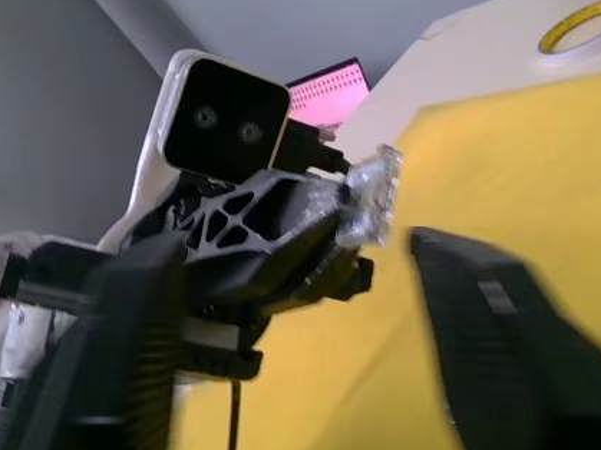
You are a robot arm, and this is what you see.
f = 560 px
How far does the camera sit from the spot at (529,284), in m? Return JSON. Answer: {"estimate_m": 0.081}
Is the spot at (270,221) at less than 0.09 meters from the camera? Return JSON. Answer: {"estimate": false}
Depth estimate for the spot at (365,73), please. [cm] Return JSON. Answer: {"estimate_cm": 107.4}
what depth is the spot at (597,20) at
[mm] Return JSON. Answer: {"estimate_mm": 552}
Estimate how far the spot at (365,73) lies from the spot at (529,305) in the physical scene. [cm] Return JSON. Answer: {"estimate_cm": 104.5}
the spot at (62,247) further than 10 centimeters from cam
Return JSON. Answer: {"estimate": true}
